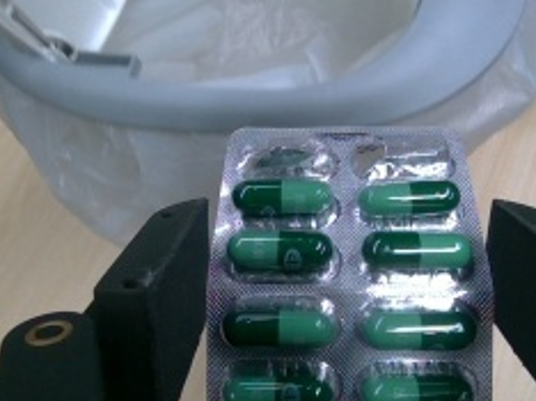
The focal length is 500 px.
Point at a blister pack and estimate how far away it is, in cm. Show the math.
Location: (349, 287)
Edges: (207, 302), (491, 302)
Apparent size = 491 − 207 = 284 px
Real size ≈ 4.9 cm
Distance = focal length × real size ÷ apparent size = 500 × 4.9 ÷ 284 = 8.6 cm
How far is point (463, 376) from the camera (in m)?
0.08
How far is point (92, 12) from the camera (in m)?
0.20
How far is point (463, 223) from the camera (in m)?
0.09
